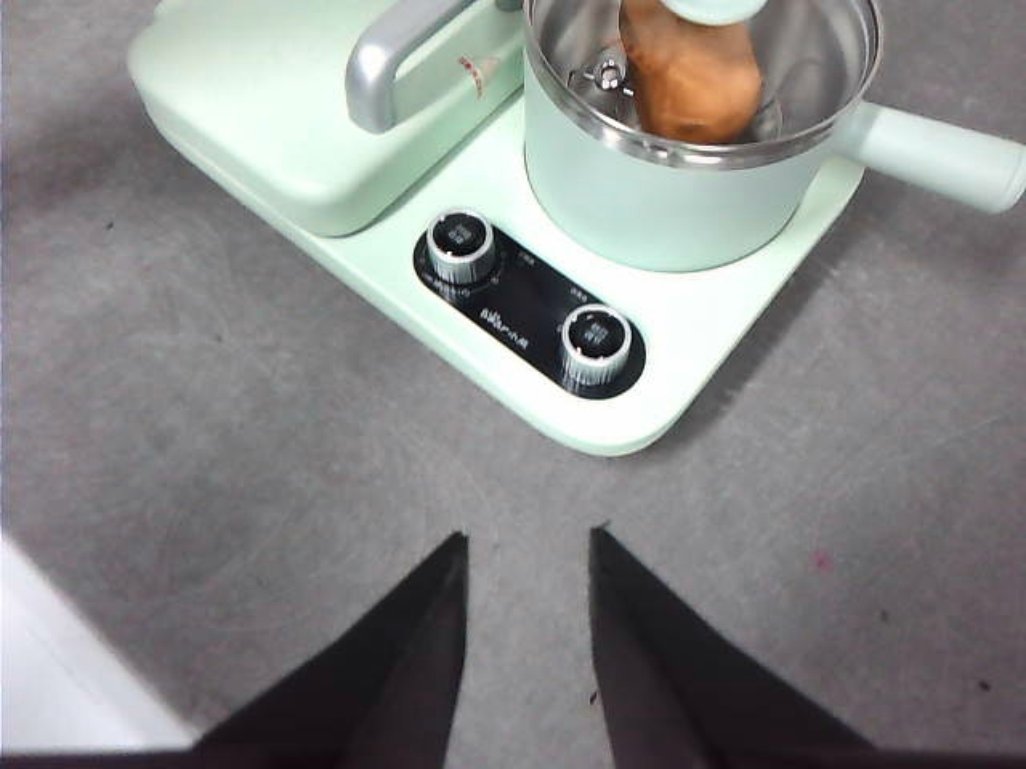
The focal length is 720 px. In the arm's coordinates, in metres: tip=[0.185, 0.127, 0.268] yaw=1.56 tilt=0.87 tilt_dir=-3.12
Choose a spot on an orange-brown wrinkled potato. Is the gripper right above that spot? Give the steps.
Orange-brown wrinkled potato: at (696, 79)
Spot straight below the gripper: (541, 699)
Gap right in the picture: about 0.071 m
Gap up in the picture: about 0.240 m
Picture right, in the arm's axes = (cos(yaw), sin(yaw)) = (cos(1.56), sin(1.56)) = (0.011, 1.000)
Picture up, in the arm's axes = (-sin(yaw), cos(yaw)) = (-1.000, 0.011)
Move = gap right * picture right + gap up * picture up = 0.071 * (0.011, 1.000) + 0.240 * (-1.000, 0.011) = (-0.239, 0.074) m
Goal = tip + move = (0.185, 0.127) + (-0.239, 0.074) = (-0.054, 0.201) m
Distance to move = sqrt((-0.239)^2 + 0.074^2) = 0.250 m
Lined up (within 0.02 m)? 0.250 >= 0.02, so no
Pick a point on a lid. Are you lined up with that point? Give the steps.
Lid: at (241, 79)
Spot straight below the gripper: (541, 699)
Gap right in the picture: about -0.153 m
Gap up in the picture: about 0.285 m
Picture right, in the arm's axes = (cos(yaw), sin(yaw)) = (cos(1.56), sin(1.56)) = (0.011, 1.000)
Picture up, in the arm's axes = (-sin(yaw), cos(yaw)) = (-1.000, 0.011)
Move = gap right * picture right + gap up * picture up = -0.153 * (0.011, 1.000) + 0.285 * (-1.000, 0.011) = (-0.287, -0.150) m
Goal = tip + move = (0.185, 0.127) + (-0.287, -0.150) = (-0.102, -0.023) m
Distance to move = sqrt((-0.287)^2 + (-0.150)^2) = 0.324 m
Lined up (within 0.02 m)? 0.324 >= 0.02, so no
